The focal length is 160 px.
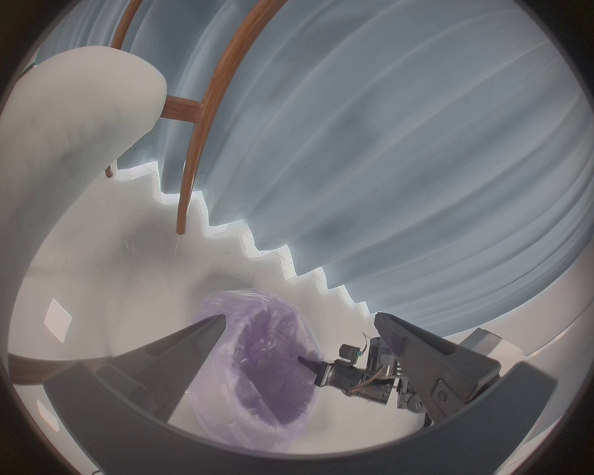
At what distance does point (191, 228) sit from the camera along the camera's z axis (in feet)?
1.552

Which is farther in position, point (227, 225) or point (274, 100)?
point (227, 225)

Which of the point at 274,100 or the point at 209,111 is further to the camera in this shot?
the point at 274,100

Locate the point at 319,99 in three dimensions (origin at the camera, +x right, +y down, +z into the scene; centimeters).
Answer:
(4.4, -26.1, 24.4)

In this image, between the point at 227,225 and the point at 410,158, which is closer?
the point at 410,158

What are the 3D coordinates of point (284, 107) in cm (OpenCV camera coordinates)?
(-2.0, -22.7, 23.3)

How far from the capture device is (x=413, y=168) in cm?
34.0

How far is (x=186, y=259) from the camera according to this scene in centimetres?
42.3

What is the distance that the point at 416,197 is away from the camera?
13.48 inches

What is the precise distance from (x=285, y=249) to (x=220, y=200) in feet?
1.151

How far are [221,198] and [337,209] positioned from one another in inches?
13.51

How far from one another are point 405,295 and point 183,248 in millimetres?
1011

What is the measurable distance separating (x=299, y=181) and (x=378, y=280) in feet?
1.925

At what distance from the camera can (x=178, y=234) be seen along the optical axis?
1.425 feet

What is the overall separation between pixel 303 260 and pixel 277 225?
0.669 feet

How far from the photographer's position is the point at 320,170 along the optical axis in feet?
1.179

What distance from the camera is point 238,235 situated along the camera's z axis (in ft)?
1.908

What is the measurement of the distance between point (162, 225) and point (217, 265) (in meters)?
0.219

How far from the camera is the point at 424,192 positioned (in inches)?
12.89

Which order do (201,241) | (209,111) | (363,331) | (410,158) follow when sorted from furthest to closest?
1. (363,331)
2. (201,241)
3. (410,158)
4. (209,111)

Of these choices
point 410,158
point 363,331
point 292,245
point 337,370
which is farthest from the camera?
point 363,331

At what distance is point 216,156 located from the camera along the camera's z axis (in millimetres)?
416

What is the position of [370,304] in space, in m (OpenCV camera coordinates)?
(0.429, 0.388, 0.839)
